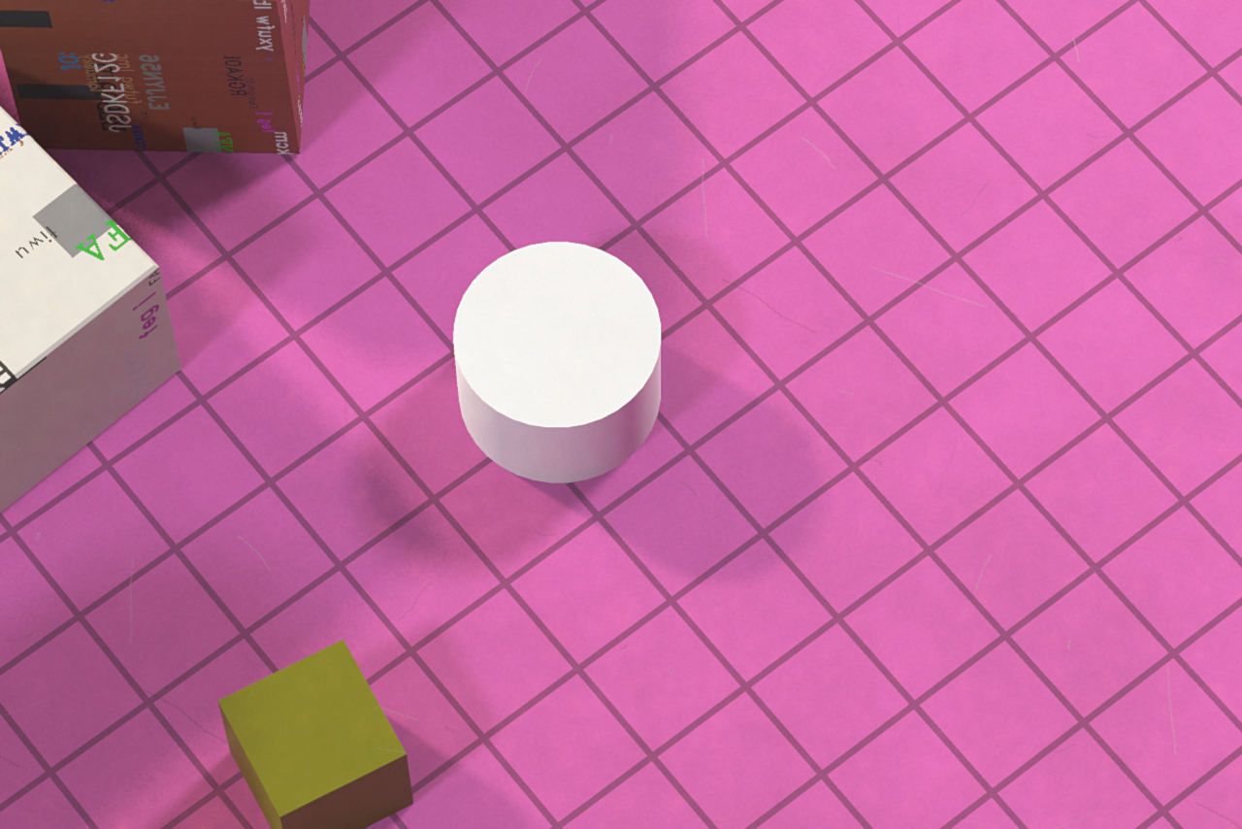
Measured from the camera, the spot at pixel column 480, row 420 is 97.4 centimeters away.
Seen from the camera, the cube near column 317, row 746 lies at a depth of 92.6 centimeters.
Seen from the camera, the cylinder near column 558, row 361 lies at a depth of 96.6 centimeters.
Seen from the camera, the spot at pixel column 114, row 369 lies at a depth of 97.2 centimeters.
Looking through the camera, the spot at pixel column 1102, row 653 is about 96.6 centimeters away.
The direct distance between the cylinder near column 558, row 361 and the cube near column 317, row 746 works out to 10.5 centimeters.
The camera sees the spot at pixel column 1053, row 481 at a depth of 98.5 centimeters.
